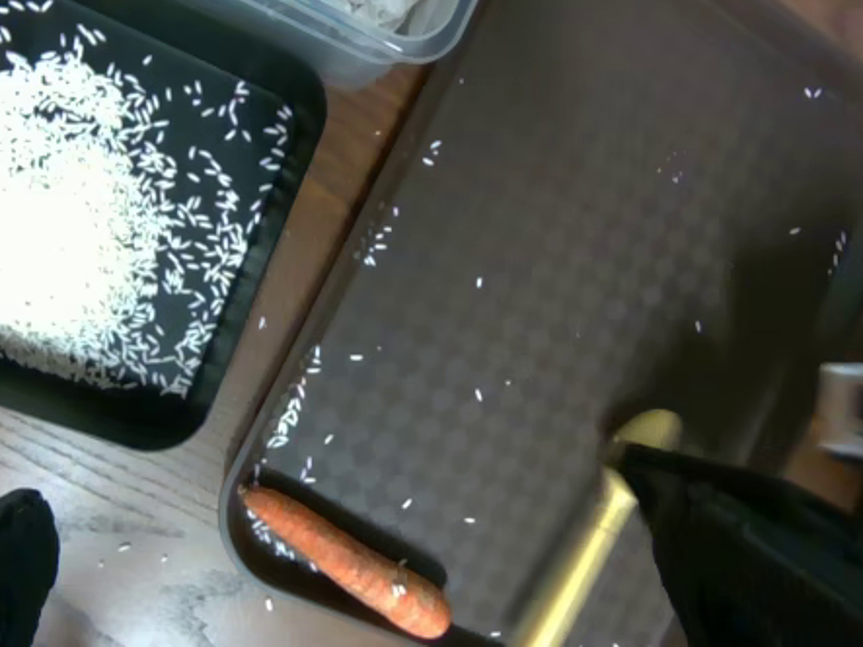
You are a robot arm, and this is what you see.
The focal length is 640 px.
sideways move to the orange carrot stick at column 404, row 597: Right: 3 centimeters.
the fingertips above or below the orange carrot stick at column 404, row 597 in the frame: Above.
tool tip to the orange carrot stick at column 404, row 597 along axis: 15 centimeters.
